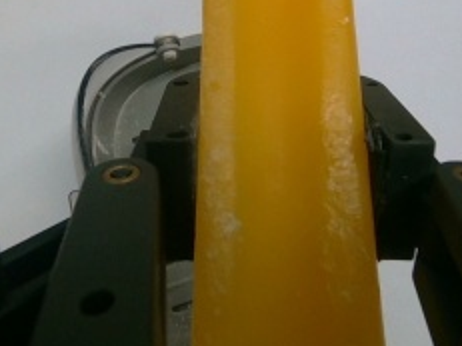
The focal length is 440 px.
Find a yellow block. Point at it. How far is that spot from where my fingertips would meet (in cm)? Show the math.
Where the fingertips would meet: at (282, 126), depth ≈ 11.2 cm
Yellow block: at (287, 287), depth ≈ 7.2 cm
Forward = object depth − fingertip depth = 7.2 − 11.2 = -4.0 cm
Right of the fingertips ≈ -0.3 cm
Down from the fingertips ≈ 2.6 cm
Total distance = √(forward² + right² + down²) = √((-4.0)² + (-0.3)² + 2.6²) = 4.8 cm
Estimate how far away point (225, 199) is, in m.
0.076
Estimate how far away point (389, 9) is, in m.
0.246
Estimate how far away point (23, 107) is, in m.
0.193
